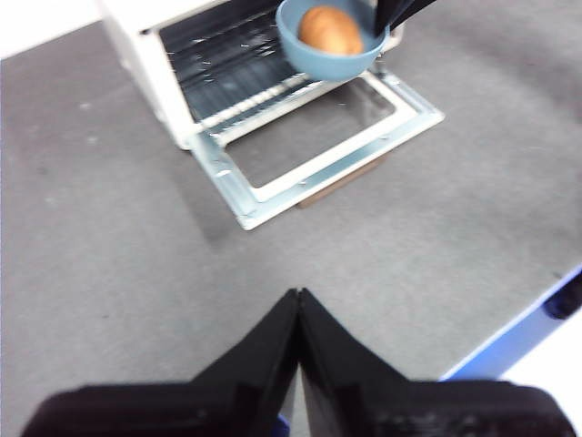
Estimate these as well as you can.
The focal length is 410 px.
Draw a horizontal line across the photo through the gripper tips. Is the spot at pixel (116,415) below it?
yes
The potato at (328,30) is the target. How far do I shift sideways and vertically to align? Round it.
right by 3 cm, up by 10 cm
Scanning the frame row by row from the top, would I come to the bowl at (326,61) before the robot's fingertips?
yes
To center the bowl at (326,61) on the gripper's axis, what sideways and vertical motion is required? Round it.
right by 3 cm, up by 7 cm
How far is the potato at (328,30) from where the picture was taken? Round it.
~43 cm
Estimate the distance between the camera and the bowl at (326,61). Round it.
~42 cm
